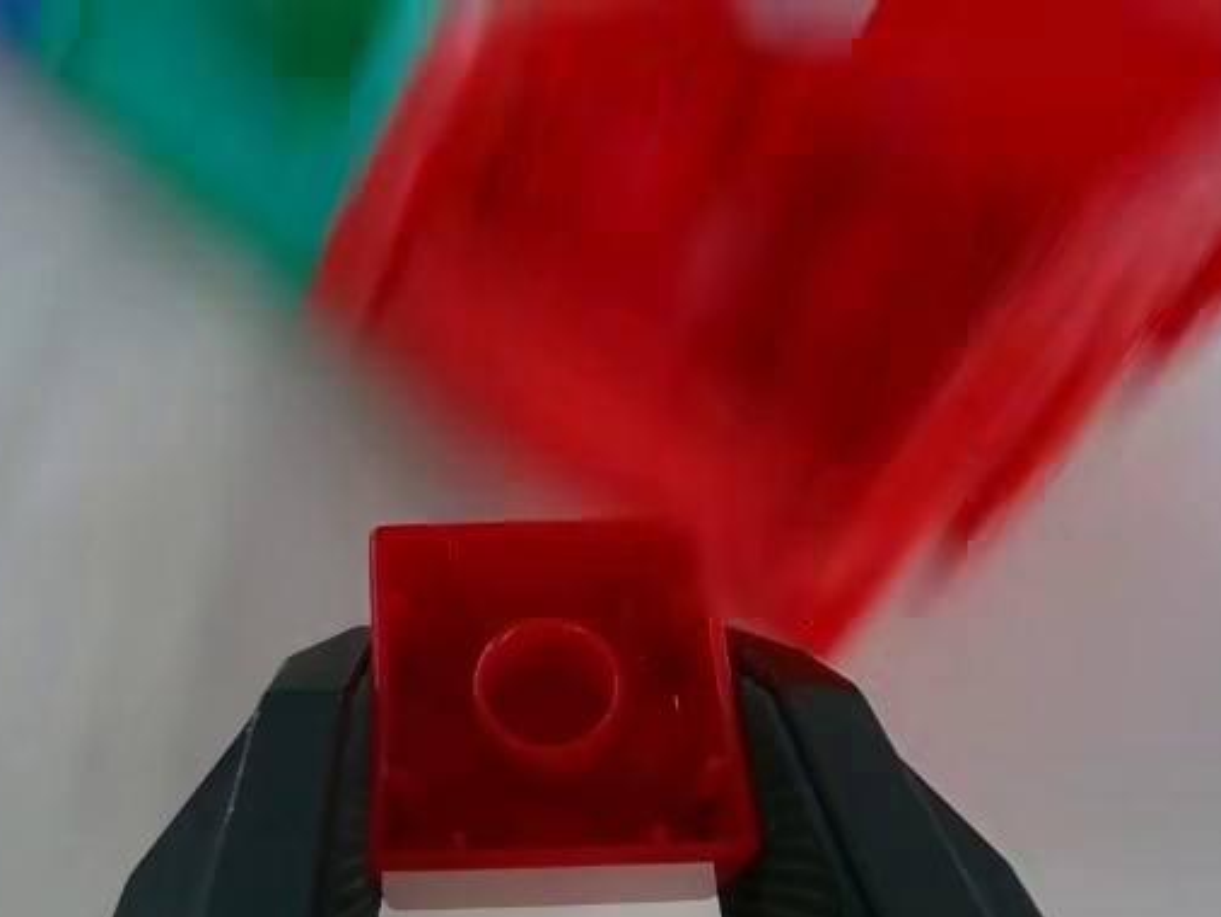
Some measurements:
Planning a pinch grasp on the red block seen at (556, 686): how wide is it in centimeters? No need to be exact. -> Approx. 3 cm
